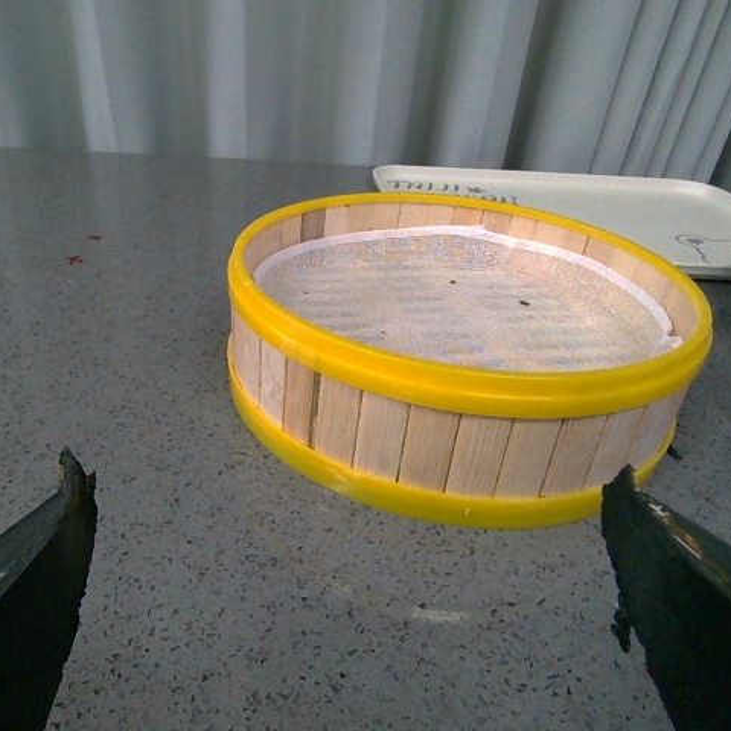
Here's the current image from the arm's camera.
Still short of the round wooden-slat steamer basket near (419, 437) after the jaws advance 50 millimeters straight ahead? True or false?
true

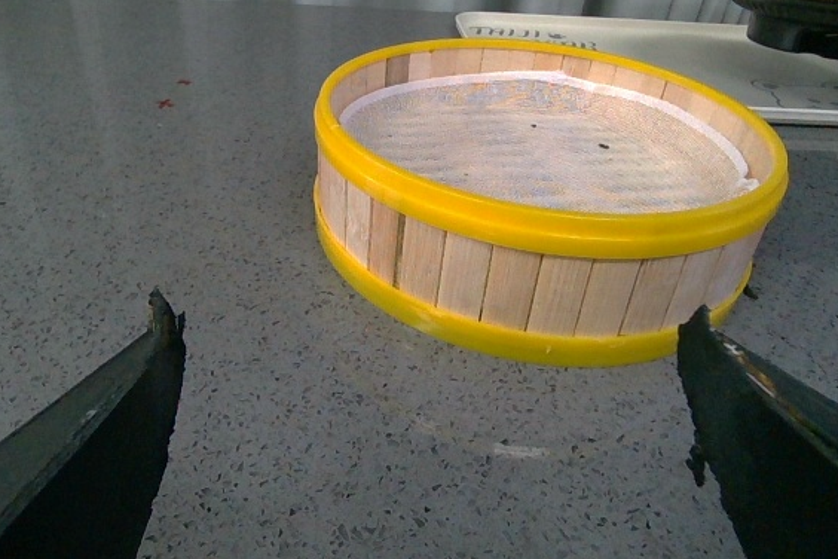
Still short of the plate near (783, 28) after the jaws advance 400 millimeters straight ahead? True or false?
false

